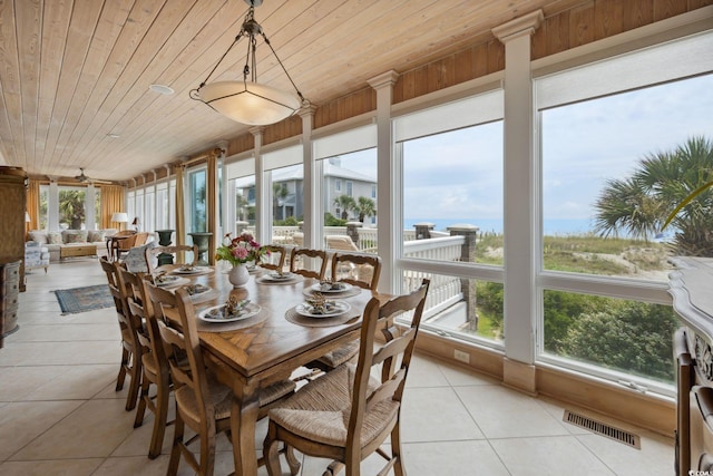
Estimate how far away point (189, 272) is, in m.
2.56
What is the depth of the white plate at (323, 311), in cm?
151.1
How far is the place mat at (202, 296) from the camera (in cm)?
183.0
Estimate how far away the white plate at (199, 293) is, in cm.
186.5
